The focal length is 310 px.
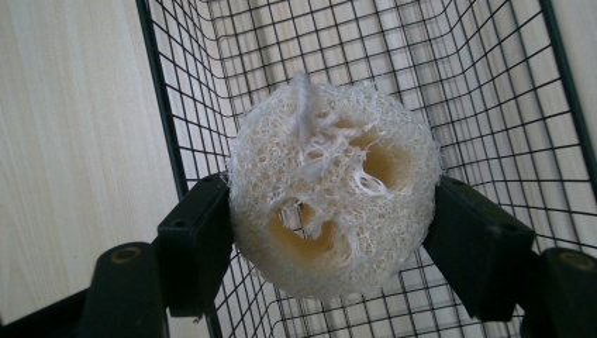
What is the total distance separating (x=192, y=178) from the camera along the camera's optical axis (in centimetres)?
20.0

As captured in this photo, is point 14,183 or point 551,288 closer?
point 551,288

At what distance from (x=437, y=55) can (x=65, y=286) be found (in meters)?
0.285

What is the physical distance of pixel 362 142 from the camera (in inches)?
2.82

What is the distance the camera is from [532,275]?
0.063 metres

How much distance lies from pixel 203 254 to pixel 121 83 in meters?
0.185

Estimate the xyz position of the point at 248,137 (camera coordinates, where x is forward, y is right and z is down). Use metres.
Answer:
(0.069, -0.011, -0.007)

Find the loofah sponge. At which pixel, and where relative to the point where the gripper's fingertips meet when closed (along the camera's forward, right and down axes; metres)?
(331,186), offset (-0.042, -0.001, -0.002)

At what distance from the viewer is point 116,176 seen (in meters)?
0.205

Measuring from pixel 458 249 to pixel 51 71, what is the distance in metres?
0.266

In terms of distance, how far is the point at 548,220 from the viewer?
174 mm

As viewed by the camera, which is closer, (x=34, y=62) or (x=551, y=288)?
(x=551, y=288)

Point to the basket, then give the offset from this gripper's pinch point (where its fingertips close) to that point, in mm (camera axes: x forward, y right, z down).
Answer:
[162,106], offset (4, -60, -30)

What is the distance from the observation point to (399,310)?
0.184 metres

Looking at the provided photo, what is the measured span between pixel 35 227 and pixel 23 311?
2.28 inches

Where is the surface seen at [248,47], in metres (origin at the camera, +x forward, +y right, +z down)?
(0.197, -0.032, -0.078)

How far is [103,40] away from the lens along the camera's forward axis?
0.682 ft

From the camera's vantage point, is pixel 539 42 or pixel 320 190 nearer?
pixel 320 190

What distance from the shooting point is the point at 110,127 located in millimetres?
206
